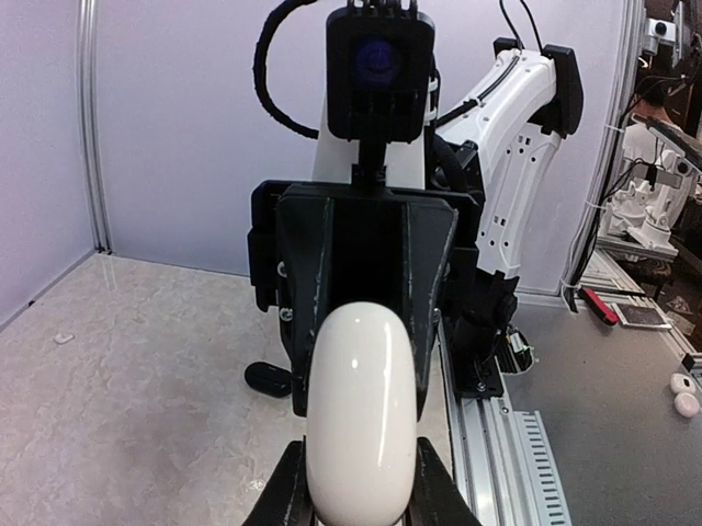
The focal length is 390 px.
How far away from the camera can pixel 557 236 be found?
2.256 feet

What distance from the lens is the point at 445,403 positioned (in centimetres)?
47.1

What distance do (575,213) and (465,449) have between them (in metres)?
0.51

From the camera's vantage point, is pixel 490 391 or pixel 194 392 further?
pixel 490 391

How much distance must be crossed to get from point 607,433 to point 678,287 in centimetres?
295.8

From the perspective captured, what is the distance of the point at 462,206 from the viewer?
16.5 cm

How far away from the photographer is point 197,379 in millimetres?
459

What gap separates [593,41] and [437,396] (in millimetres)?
648

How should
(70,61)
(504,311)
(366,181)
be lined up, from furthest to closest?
(70,61) → (504,311) → (366,181)

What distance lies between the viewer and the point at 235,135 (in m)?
0.66

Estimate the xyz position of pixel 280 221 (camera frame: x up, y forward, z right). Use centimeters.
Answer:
(1.5, 13.5, -2.6)

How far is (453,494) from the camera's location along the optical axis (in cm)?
6.6

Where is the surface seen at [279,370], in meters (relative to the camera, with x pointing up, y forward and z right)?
(-0.133, 0.465, -0.091)

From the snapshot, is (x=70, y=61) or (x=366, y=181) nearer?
(x=366, y=181)

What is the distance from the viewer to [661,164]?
600 mm

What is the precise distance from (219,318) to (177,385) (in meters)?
0.15

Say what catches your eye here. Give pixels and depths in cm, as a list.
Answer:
- case [362, 416]: 6.9 cm

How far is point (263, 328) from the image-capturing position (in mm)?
569
